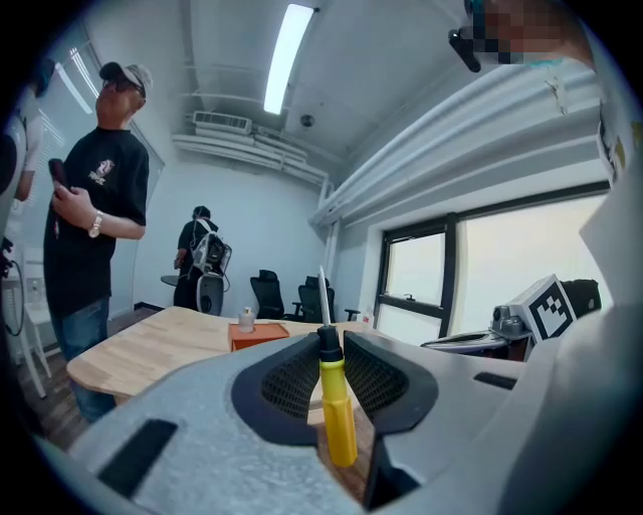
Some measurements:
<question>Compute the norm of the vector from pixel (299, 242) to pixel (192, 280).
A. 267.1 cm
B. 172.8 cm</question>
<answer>B.</answer>
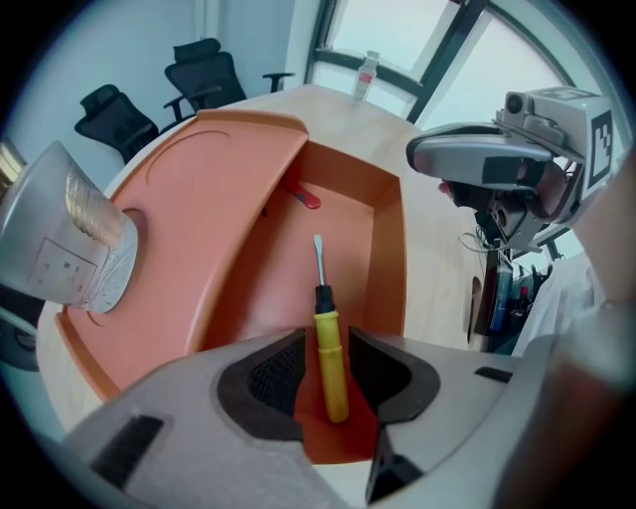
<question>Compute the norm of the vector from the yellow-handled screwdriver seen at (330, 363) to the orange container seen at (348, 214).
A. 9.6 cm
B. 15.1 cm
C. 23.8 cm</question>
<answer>B.</answer>
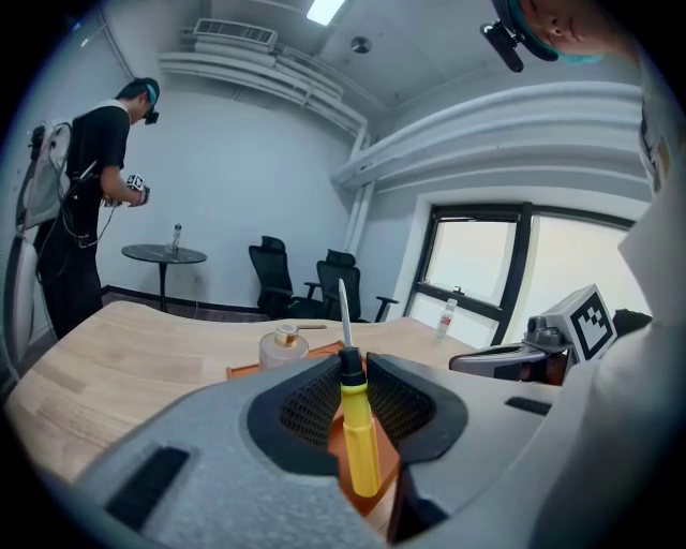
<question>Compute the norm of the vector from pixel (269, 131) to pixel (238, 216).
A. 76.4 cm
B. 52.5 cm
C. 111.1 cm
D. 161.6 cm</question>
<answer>C.</answer>
